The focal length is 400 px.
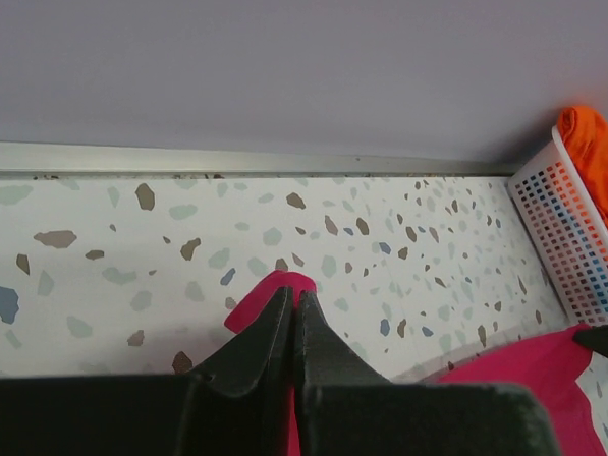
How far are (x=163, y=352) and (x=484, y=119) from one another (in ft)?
1.42

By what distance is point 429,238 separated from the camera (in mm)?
445

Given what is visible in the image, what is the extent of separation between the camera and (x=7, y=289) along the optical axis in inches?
8.59

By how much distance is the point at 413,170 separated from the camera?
506 mm

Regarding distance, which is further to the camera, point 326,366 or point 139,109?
point 139,109

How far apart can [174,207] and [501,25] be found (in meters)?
0.28

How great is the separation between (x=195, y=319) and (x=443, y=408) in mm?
254

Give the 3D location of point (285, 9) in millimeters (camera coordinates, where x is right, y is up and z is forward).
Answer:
(-10, 122, 221)

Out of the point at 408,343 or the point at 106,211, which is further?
the point at 408,343

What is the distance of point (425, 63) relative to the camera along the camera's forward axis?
315 mm

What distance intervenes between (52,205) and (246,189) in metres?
0.14

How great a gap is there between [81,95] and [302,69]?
141 mm

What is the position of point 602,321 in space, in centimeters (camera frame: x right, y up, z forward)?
(39.5, -12.3, 50.5)

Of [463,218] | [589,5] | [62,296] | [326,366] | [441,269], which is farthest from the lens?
[463,218]

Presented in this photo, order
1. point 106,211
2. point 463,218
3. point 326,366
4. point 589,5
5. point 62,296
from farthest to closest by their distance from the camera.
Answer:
point 463,218 > point 589,5 > point 106,211 > point 62,296 > point 326,366

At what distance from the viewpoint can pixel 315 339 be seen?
9.4 centimetres

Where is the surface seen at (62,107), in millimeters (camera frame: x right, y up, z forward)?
(-147, 73, 245)

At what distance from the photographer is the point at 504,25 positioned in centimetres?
29.4

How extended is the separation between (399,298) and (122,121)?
28.0cm

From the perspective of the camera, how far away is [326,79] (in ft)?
0.98

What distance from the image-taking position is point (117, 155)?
29.5cm

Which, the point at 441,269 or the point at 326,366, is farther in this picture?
the point at 441,269

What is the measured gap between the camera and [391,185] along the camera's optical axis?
444 mm
